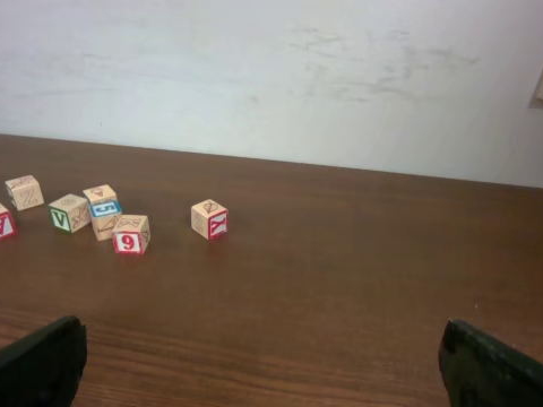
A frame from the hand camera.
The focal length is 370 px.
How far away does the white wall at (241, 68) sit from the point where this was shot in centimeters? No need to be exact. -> It's about 57 cm away.
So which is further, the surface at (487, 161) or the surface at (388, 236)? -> The surface at (487, 161) is more distant.
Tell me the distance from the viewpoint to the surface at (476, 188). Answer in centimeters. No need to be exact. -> Around 60 cm.
